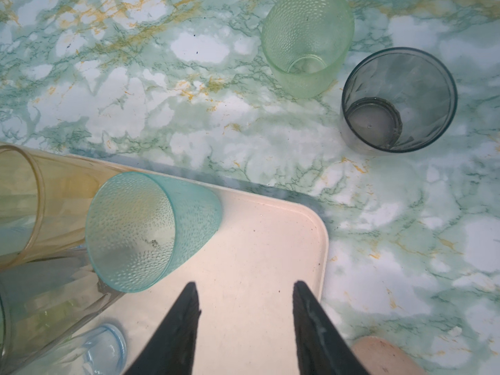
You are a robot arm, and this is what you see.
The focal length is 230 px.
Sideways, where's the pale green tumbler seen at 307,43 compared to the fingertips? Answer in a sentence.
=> The lateral move that lines the hand up with the pale green tumbler seen at 307,43 is 72 millimeters to the right.
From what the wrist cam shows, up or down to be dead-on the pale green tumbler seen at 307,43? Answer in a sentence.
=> To point straight at the pale green tumbler seen at 307,43, the robot's hand shifts in its camera picture up.
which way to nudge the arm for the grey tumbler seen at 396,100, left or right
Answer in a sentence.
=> Relative to my fingers, the grey tumbler seen at 396,100 is on my right.
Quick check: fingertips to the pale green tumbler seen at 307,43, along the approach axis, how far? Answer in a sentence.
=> Projected onto the approach axis, the distance from the fingertips to the pale green tumbler seen at 307,43 comes to 217 millimeters.
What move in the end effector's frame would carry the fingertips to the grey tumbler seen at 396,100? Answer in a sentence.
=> In the end effector's own frame, reaching the grey tumbler seen at 396,100 takes a move of 152 millimeters to the right, 37 millimeters up and 167 millimeters forward.
